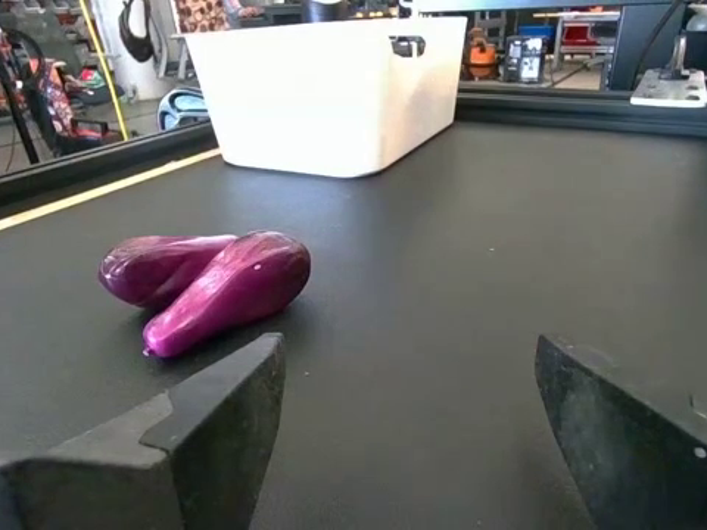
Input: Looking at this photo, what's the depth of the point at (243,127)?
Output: Depth: 36.3 centimeters.
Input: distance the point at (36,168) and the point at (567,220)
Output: Estimated: 39.1 centimeters.
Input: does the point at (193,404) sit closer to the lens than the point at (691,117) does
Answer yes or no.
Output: yes
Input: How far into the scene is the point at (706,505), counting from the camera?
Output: Looks like 5.8 centimeters.
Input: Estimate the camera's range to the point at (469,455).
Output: The point at (469,455) sits about 13.2 centimeters away.
